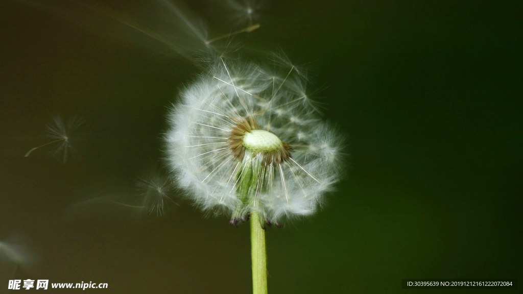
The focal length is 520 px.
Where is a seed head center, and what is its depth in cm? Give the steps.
Location: (261, 141)
Edge pixels: (243, 139), (282, 144)
Size in pixels = sqrt((282 - 243)^2 + (144 - 139)^2) = 39 px
Physical size ≈ 1.0 cm
Distance = focal length * physical size / size in pixels = 520 * 1.0 / 39 = 13.3 cm
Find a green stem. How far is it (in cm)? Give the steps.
Location: (258, 254)
Edge pixels: (255, 211), (261, 293)
Size in pixels = sqrt((261 - 255)^2 + (293 - 211)^2) = 82 px
Physical size ≈ 2.1 cm
Distance = focal length * physical size / size in pixels = 520 * 2.1 / 82 = 13.3 cm
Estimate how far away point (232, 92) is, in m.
0.149
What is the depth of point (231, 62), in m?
0.151
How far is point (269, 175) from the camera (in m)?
0.138
